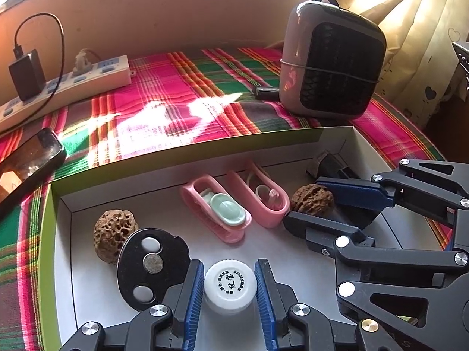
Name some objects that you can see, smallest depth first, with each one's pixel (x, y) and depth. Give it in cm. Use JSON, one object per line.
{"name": "black oval plastic part", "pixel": [173, 255], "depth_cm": 11.5}
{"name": "black plastic part", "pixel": [261, 93], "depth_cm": 24.7}

